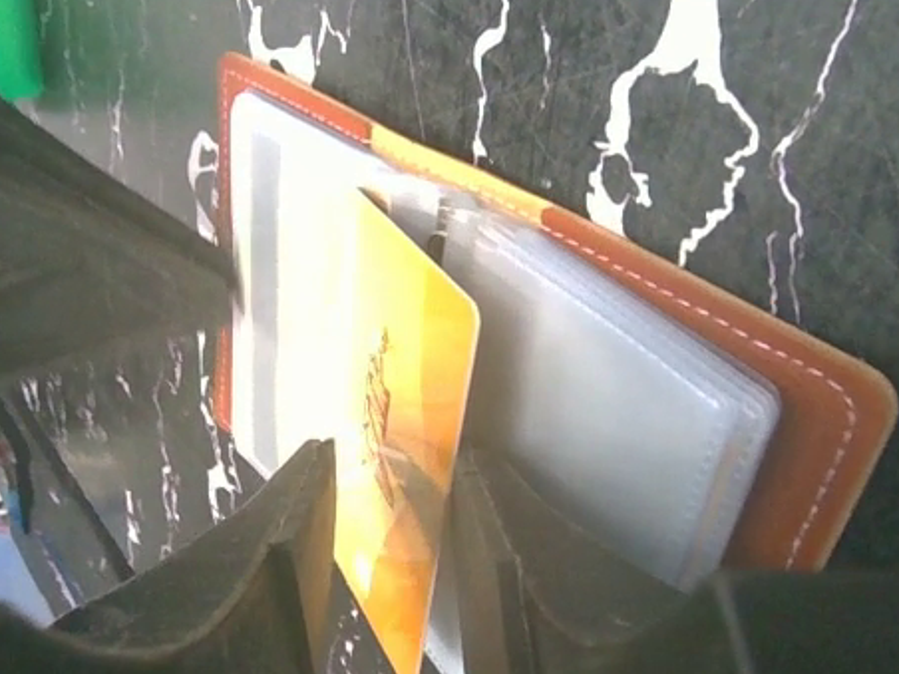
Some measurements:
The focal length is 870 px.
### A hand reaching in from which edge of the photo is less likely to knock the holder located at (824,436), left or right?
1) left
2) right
1)

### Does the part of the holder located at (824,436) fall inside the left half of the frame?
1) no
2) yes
1)

